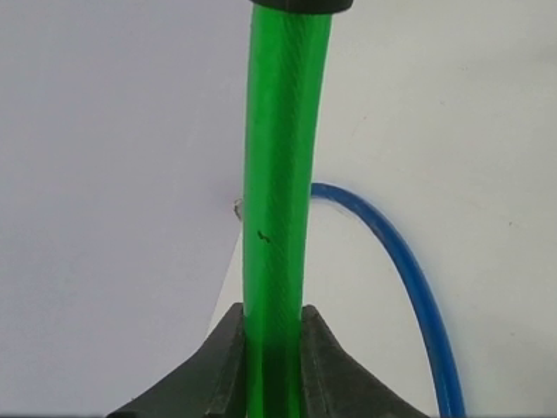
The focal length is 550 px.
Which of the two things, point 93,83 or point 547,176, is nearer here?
point 547,176

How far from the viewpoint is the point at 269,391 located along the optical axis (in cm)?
11.2

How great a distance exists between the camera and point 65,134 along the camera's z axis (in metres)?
0.526

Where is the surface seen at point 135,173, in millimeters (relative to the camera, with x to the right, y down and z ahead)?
(-144, -35, 559)

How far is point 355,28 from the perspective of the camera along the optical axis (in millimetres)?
479

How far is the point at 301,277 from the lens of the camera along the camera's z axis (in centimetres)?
10.9

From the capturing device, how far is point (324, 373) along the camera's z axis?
0.093m

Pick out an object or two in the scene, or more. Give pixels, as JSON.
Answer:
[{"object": "green cable", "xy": [282, 183]}]

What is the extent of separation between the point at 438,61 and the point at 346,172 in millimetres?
112

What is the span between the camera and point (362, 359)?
36.0cm

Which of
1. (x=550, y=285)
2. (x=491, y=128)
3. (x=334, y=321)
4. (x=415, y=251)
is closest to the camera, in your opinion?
(x=550, y=285)

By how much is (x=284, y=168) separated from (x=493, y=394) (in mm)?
215

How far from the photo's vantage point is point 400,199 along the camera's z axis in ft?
1.192

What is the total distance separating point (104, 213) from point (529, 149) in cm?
41.9

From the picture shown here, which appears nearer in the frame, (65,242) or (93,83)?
(93,83)

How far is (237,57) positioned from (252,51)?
490 mm

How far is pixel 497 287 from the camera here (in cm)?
27.1

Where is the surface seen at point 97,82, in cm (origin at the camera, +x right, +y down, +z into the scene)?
(-16.9, -11.8, 52.3)
